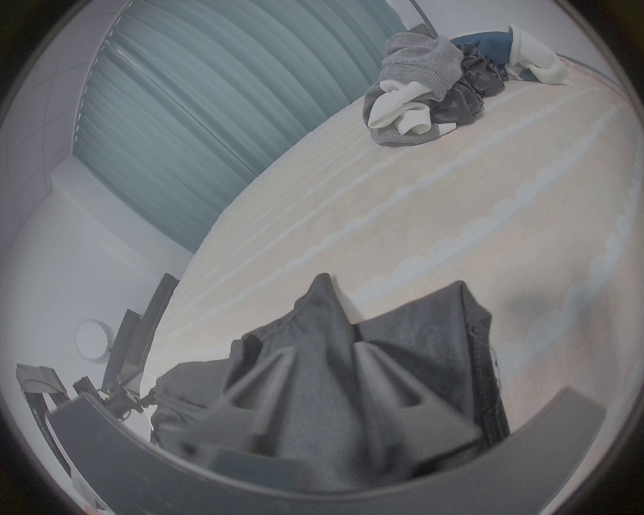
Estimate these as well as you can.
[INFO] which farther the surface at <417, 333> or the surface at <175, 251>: the surface at <175, 251>
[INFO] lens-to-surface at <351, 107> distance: 662 mm
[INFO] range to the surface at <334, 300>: 136 mm
